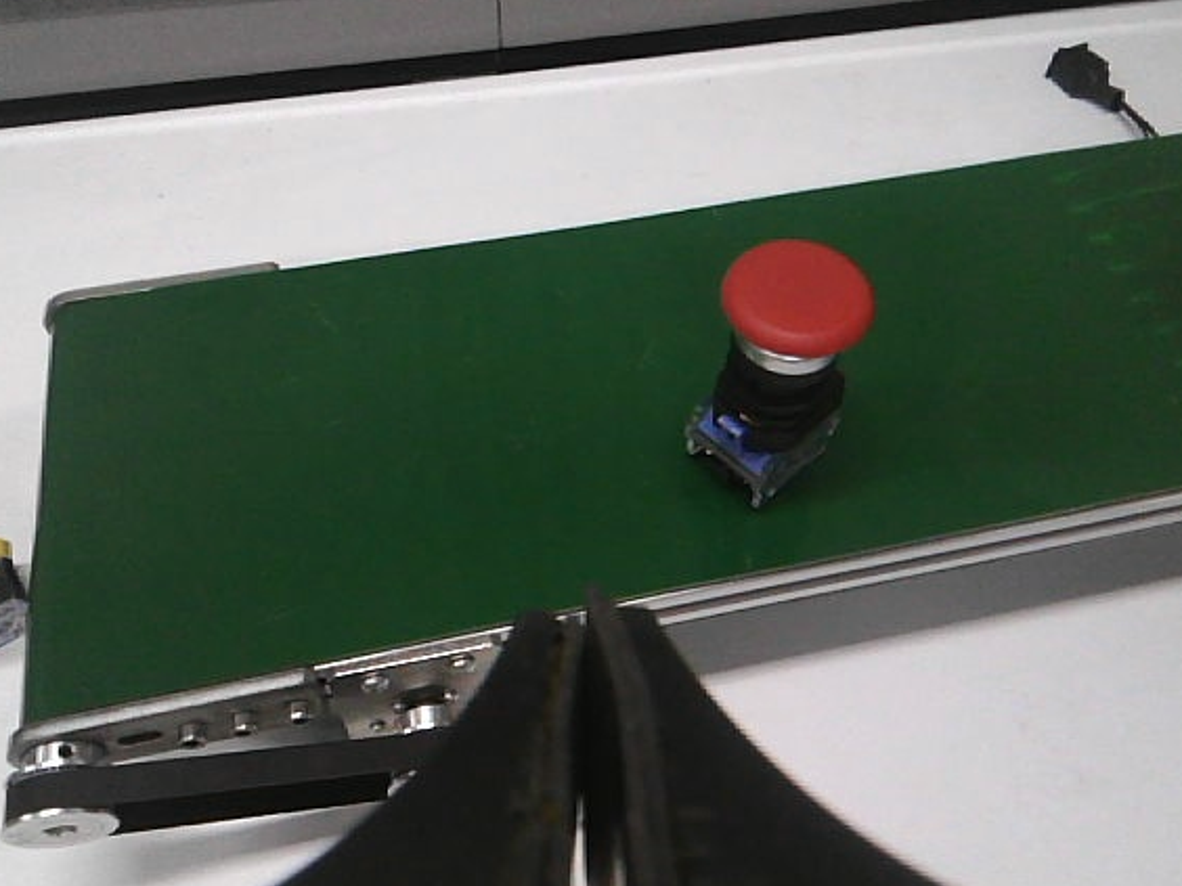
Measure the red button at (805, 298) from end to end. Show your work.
True size ≈ 3.6 cm
Opposite edges: (724, 298), (872, 298)
Size in the image = 872 - 724 = 148 px
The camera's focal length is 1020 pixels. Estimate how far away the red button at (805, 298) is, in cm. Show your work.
Depth = focal length * true size / size in the image = 1020 * 3.6 / 148 = 24.8 cm
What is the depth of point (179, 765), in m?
0.275
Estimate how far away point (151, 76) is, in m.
0.511
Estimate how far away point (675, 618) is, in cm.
30.7
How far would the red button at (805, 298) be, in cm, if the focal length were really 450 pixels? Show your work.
Depth = focal length * true size / size in the image = 450 * 3.6 / 148 = 10.9 cm
